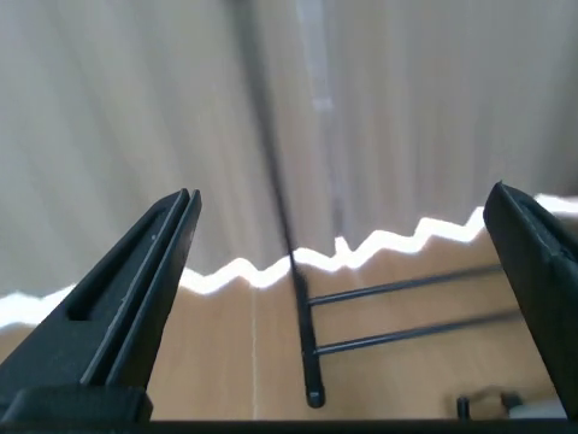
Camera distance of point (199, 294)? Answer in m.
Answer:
1.177 metres
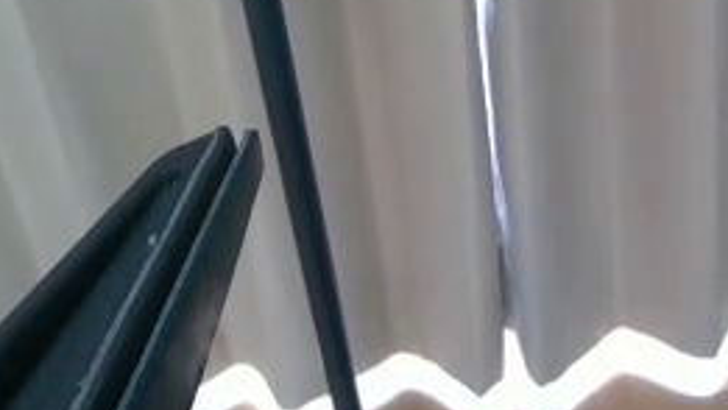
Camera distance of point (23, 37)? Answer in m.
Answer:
0.857 metres
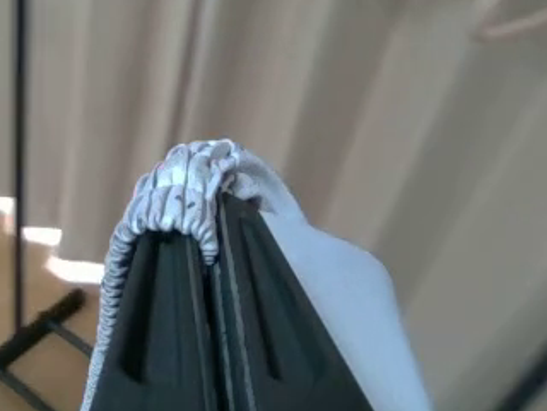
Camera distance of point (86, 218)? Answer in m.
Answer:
1.105 metres
